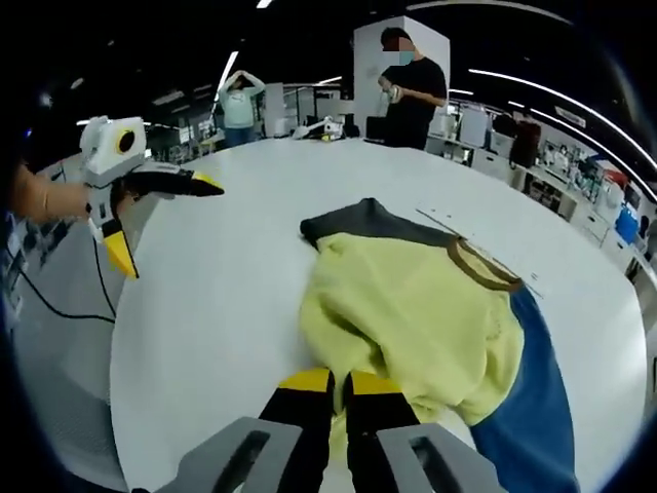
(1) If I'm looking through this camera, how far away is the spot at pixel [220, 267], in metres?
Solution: 0.264
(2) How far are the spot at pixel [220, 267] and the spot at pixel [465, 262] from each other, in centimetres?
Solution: 33.9
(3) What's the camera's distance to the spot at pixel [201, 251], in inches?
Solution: 12.0
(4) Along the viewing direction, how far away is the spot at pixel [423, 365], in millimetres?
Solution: 132
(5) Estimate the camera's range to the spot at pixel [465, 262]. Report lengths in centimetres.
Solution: 26.8
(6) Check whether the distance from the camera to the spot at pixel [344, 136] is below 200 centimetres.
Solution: yes
